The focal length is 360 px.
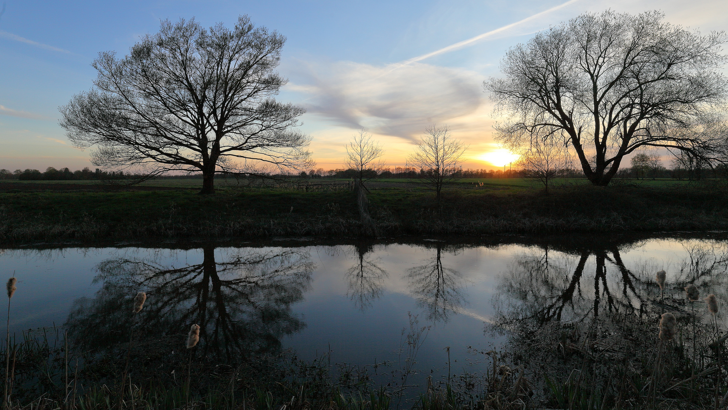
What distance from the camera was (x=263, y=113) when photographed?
68.6 ft

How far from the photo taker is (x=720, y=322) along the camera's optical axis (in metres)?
6.51

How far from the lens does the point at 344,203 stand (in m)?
20.7

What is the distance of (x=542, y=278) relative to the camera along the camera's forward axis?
10.2m

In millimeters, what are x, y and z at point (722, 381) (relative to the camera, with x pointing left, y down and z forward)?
(-4455, 2191, 4441)

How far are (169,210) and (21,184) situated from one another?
97.9ft

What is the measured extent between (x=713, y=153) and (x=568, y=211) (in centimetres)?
1052

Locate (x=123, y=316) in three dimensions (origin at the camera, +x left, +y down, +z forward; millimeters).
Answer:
(4951, 2282, 7348)

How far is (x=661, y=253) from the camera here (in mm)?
13195

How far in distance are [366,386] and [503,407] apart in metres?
1.78

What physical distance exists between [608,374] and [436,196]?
1752cm

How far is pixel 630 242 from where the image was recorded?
15.6 metres

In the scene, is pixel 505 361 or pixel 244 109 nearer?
pixel 505 361

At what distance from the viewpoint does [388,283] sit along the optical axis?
1007 centimetres

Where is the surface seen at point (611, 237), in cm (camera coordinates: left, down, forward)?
(-1161, 152, 1673)

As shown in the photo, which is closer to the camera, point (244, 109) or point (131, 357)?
point (131, 357)

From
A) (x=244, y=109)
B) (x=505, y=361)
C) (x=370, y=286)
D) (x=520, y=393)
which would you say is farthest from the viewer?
(x=244, y=109)

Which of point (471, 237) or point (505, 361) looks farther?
point (471, 237)

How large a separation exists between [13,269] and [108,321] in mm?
6824

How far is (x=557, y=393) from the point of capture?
3863 millimetres

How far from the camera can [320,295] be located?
354 inches

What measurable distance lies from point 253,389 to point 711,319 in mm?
7913

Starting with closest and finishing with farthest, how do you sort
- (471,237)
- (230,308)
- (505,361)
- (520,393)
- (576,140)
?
(520,393) → (505,361) → (230,308) → (471,237) → (576,140)
